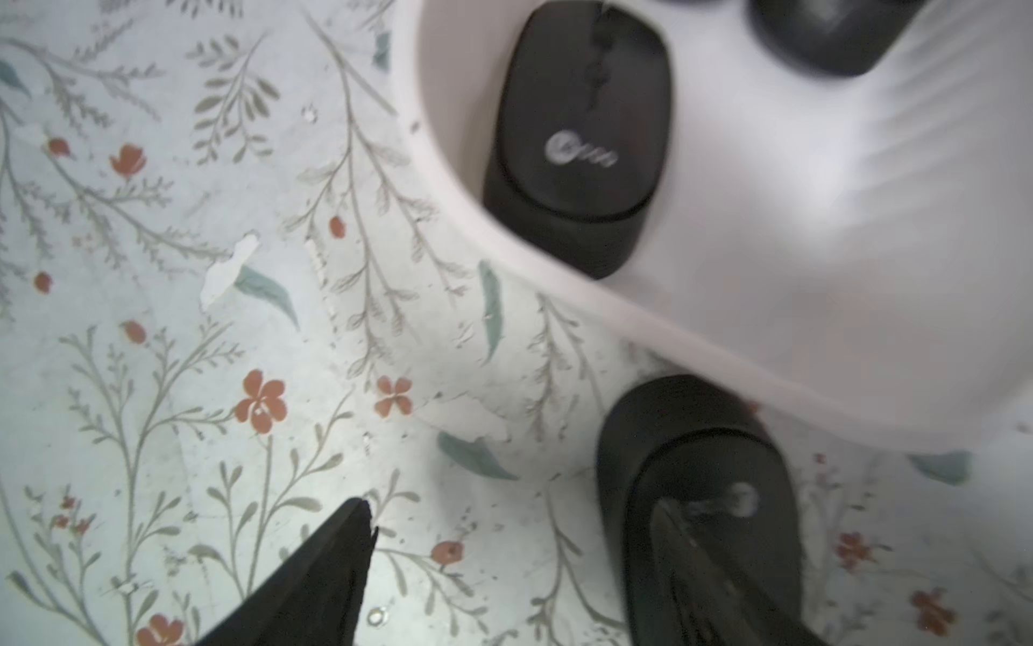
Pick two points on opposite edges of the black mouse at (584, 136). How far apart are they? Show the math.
True size ≈ 5.4 cm
Opposite edges: (497, 117), (665, 155)
Apparent size = √((665 − 497)² + (155 − 117)²) = 172 px
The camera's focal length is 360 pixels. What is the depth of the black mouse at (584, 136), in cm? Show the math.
Distance = focal length × true size ÷ apparent size = 360 × 5.4 ÷ 172 = 11.3 cm
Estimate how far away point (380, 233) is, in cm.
13.7
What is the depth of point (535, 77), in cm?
11.6
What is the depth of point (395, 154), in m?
0.140
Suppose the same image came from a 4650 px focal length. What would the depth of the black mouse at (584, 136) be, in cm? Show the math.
Distance = focal length × true size ÷ apparent size = 4650 × 5.4 ÷ 172 = 146.0 cm
